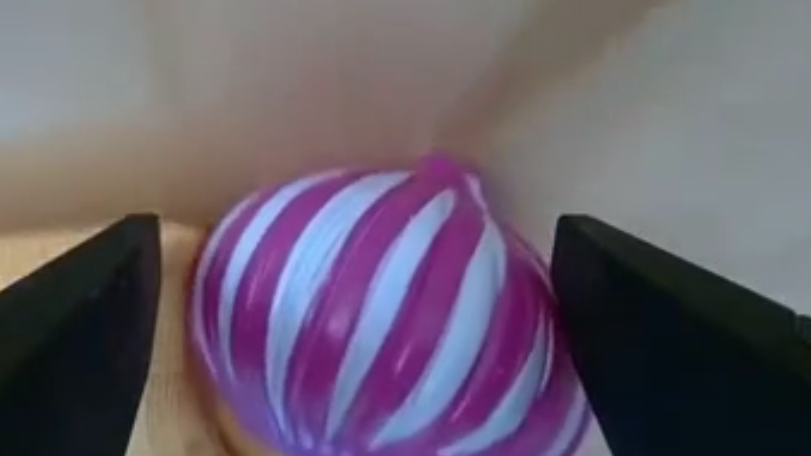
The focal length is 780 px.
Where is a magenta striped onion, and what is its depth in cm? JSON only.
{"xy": [380, 344], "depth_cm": 10.0}
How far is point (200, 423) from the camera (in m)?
0.13
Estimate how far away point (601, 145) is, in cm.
13.2
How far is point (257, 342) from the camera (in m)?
0.11
